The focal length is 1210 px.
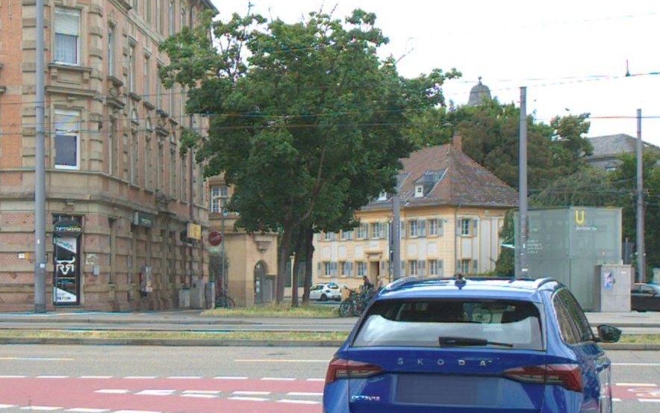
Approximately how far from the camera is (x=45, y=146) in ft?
139

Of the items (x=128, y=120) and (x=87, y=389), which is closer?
(x=87, y=389)

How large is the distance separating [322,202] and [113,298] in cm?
888

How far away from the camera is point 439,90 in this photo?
44.6 metres

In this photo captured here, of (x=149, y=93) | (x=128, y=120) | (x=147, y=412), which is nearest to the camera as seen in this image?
(x=147, y=412)

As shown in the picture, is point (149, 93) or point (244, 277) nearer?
point (149, 93)

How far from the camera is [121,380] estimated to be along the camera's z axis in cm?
1676

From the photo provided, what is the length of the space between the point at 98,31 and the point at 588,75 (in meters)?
22.1

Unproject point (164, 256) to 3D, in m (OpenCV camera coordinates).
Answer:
(-7.68, 2.19, 55.63)

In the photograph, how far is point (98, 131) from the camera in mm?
43932

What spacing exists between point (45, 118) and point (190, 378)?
27136 millimetres

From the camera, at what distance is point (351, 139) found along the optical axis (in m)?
41.9

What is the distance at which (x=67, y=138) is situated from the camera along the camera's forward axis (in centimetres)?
4378

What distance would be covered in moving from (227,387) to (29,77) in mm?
29079

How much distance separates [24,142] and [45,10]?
4580mm

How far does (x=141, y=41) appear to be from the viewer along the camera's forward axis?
52180 mm

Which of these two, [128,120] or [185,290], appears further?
[185,290]

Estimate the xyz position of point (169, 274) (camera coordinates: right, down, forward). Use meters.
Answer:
(-7.76, 3.12, 58.07)

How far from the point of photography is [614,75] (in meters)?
27.5

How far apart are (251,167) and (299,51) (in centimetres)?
479

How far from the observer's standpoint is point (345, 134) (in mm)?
41793

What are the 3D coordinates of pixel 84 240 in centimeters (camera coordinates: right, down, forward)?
(-891, 114, 4333)

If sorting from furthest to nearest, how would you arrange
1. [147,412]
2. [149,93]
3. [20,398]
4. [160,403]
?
[149,93] → [20,398] → [160,403] → [147,412]
